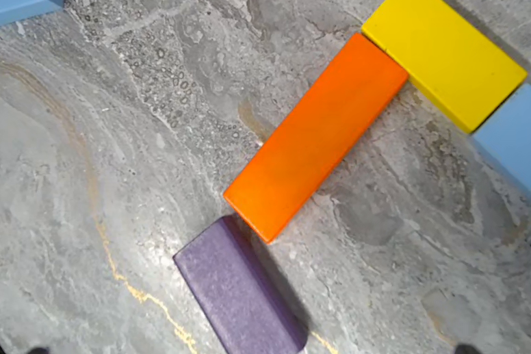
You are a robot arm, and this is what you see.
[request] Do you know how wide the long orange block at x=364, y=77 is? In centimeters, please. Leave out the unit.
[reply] 2.9
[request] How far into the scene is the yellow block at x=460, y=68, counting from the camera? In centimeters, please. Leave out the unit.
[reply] 18.6
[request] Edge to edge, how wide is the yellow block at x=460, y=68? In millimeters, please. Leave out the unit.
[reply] 32
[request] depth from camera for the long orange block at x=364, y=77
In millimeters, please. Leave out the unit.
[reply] 196
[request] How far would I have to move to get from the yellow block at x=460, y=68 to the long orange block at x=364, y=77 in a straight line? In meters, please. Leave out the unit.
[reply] 0.038
